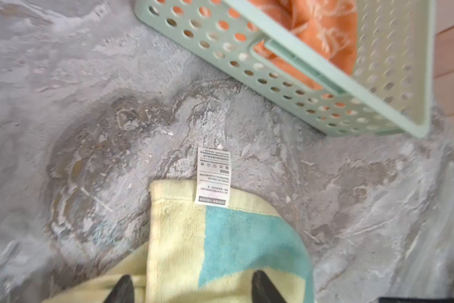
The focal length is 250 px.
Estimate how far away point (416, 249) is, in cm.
31.4
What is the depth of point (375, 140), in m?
0.310
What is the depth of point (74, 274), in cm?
16.3
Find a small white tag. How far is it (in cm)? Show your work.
Pixel: (213, 176)
Edges: (211, 205), (215, 149)
Span in the image = sqrt((215 - 211)**2 + (205 - 149)**2) = 56 px
Real span ~ 4.4 cm
Depth = focal length * real span / span in the image = 250 * 4.4 / 56 = 19.6 cm
